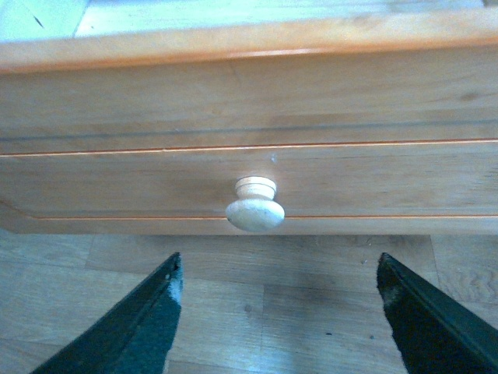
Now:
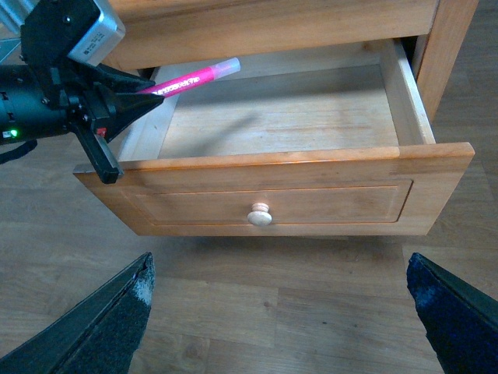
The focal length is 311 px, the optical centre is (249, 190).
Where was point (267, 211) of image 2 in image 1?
[273, 198]
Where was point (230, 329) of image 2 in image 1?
[198, 345]
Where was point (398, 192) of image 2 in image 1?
out of view
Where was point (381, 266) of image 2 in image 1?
[402, 252]
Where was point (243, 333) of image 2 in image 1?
[217, 351]
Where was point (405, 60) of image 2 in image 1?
out of view
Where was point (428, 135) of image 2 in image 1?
out of view
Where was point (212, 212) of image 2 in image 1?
[143, 196]
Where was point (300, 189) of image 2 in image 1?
[374, 143]
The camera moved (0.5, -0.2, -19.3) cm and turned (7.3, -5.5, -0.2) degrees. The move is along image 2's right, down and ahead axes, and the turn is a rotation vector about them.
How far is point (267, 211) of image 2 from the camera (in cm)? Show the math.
Same point in image 1: (273, 198)
Lens distortion: small
Without the rotation = (273, 198) rotated by (-7.3, 5.5, 0.2) degrees = (304, 239)
Shift in x = 304 - 267 = 37 px
Pixels from centre = 304 - 249 = 55 px
Depth = (focal length × move right - pixels from centre × move ahead) / shift = (311 × 0.5 - 55 × (-19.3)) / 37 = (155.5 - (-1061.5)) / 37 = 1217 / 37 = 32.9 cm
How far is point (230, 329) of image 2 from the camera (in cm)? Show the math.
Same point in image 1: (198, 345)
Lens distortion: small
Without the rotation = (198, 345) rotated by (-7.3, 5.5, 0.2) degrees = (225, 396)
Shift in y = 396 - 329 = 67 px
Pixels from centre = 396 - 190 = 206 px
Depth = (focal length × move down - pixels from centre × move ahead) / shift = (311 × (-0.2) - 206 × (-19.3)) / 67 = (-62.2 - (-3975.8)) / 67 = 3913.6 / 67 = 58.4 cm
